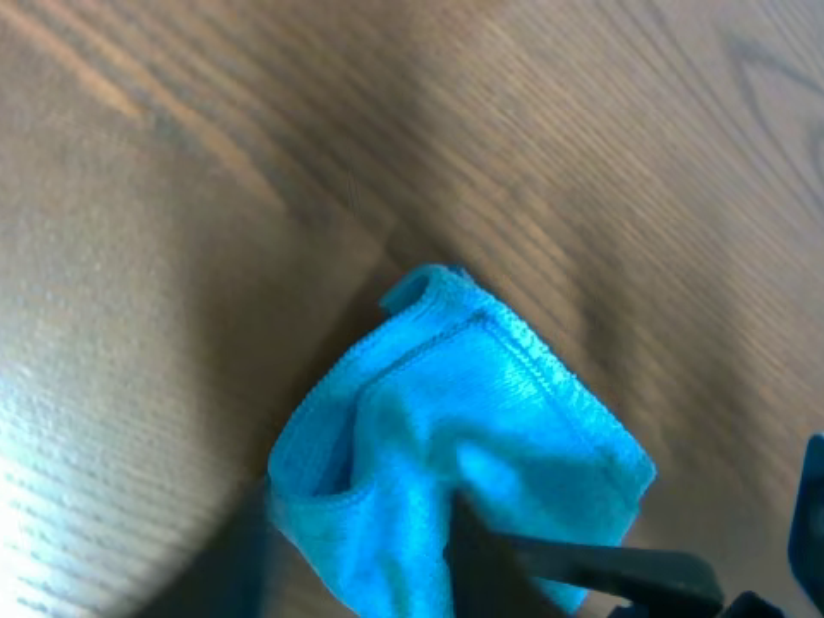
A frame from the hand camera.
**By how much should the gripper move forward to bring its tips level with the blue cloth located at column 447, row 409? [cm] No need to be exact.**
Around 10 cm

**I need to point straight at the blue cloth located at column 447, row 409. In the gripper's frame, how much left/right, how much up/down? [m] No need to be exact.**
Right: 0.04 m, down: 0.06 m

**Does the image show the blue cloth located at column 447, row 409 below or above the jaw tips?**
Above

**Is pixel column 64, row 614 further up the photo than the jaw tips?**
No

